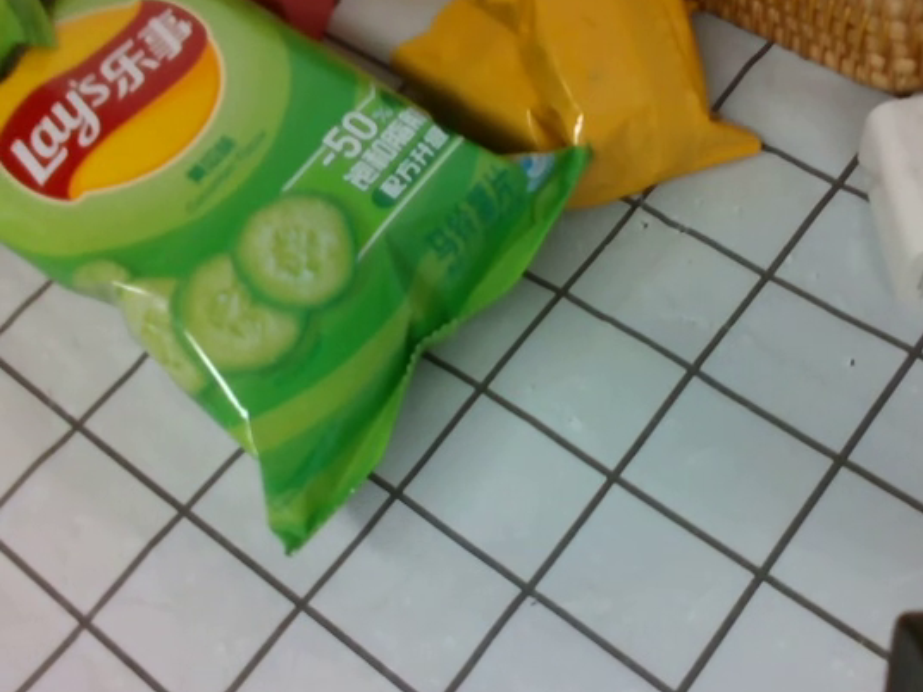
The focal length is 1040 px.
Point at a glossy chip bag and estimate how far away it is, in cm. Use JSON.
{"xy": [284, 231], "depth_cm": 27.8}
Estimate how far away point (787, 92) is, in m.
0.35
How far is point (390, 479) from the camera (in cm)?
30.2
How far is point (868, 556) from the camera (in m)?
0.28
